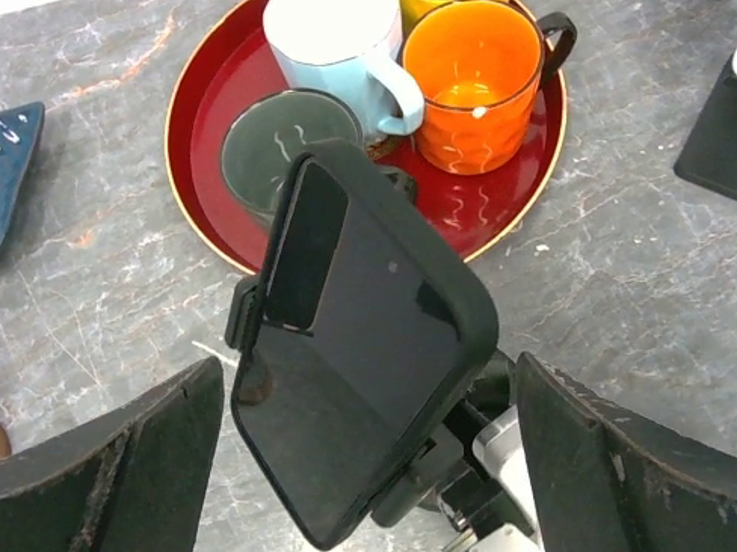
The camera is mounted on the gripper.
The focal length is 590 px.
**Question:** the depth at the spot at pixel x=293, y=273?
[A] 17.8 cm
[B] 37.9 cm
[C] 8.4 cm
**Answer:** A

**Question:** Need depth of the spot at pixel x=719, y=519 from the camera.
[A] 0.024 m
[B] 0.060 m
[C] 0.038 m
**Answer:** B

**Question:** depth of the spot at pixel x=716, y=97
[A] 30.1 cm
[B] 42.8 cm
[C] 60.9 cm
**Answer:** B

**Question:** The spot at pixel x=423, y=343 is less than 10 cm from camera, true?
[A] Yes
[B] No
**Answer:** B

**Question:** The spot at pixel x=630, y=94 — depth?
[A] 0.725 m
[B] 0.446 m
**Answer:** B

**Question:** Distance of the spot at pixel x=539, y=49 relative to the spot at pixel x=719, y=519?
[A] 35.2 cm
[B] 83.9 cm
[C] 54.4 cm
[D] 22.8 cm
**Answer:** A

